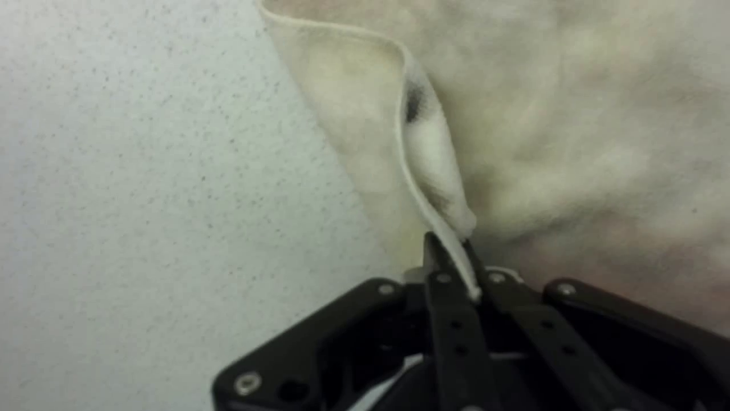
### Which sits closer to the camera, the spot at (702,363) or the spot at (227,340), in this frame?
the spot at (702,363)

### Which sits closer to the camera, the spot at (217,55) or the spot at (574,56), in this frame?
the spot at (574,56)

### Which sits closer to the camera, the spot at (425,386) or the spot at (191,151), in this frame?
the spot at (425,386)

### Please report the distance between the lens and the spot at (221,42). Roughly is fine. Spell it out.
two hundred twenty millimetres

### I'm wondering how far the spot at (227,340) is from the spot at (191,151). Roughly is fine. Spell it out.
one hundred twenty-one millimetres

